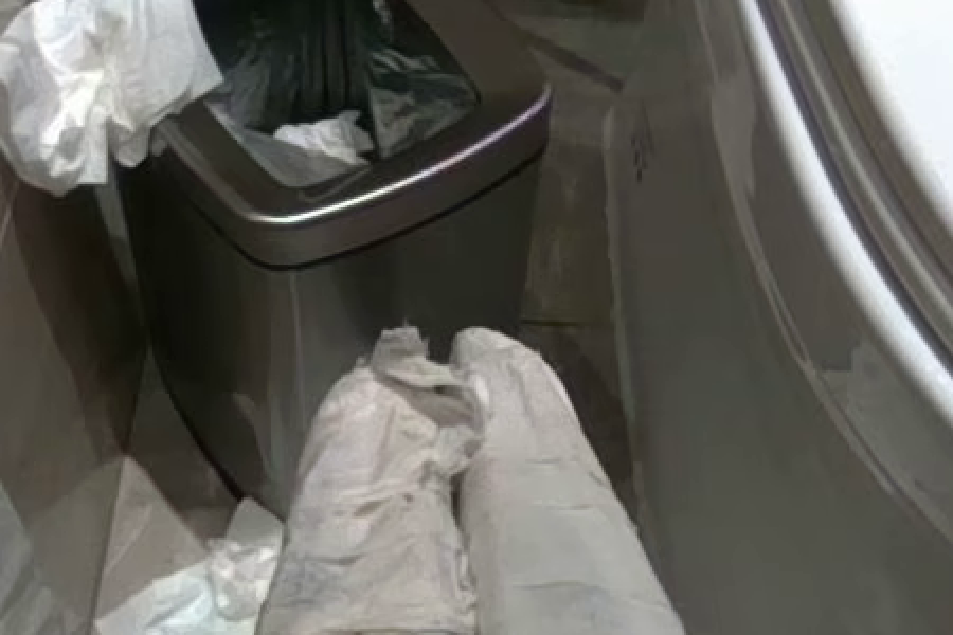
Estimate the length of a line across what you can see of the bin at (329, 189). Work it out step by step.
True size ~ 21.1 cm
Edges: (128, 230), (545, 145)
Size in the image = sqrt((545 - 128)**2 + (230 - 145)**2) = 426 px
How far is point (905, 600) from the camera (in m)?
0.503
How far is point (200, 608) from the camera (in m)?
0.827
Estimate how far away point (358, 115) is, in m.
0.791
